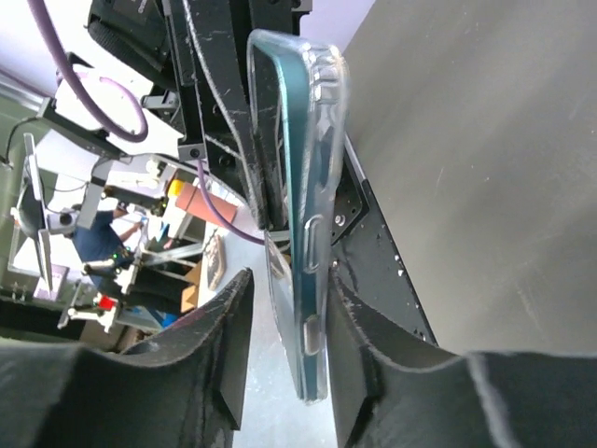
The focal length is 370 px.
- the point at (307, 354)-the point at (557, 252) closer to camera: point at (307, 354)
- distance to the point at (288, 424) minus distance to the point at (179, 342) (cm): 32.9
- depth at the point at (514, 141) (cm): 27.3
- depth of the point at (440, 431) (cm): 4.1
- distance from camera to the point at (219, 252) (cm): 84.3
